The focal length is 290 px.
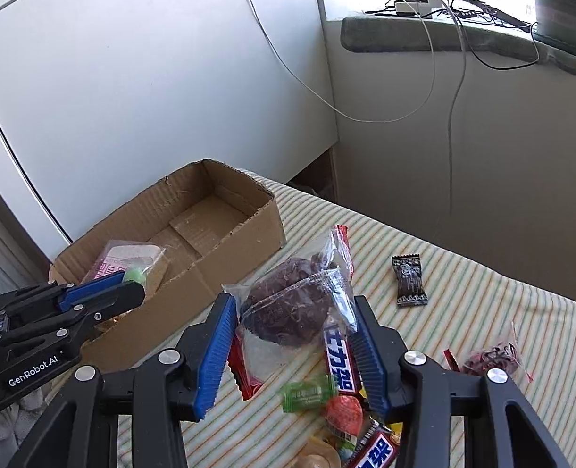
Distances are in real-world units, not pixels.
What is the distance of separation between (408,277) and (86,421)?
0.256m

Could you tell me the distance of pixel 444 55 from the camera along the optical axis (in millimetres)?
398

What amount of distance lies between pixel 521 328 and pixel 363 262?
173 millimetres

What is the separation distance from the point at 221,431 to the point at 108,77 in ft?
1.346

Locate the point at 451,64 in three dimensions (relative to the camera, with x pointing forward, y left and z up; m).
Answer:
(0.399, -0.297, 0.306)

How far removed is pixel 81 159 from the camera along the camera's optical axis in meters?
0.298

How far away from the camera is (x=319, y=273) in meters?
0.112

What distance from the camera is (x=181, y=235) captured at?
354 millimetres

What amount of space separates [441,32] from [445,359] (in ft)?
1.692

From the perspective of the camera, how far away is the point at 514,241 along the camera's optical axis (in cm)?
50.3

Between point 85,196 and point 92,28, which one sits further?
point 85,196

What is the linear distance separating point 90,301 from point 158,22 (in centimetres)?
37.0

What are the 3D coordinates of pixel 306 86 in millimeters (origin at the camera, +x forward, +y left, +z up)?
(561, -39, 313)

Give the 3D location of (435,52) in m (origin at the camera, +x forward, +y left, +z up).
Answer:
(0.405, -0.271, 0.332)

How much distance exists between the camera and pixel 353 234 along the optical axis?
30.8 cm

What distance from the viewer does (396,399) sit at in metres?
0.064

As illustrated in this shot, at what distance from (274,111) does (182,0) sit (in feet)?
0.925

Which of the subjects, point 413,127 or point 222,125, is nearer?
point 222,125

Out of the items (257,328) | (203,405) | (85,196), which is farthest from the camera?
(85,196)

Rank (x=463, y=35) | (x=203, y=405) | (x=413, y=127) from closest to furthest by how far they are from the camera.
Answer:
(x=203, y=405) < (x=463, y=35) < (x=413, y=127)

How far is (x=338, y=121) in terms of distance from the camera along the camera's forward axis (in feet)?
2.229

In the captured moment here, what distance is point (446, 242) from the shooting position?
2.130 feet

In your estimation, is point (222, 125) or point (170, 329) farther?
point (222, 125)
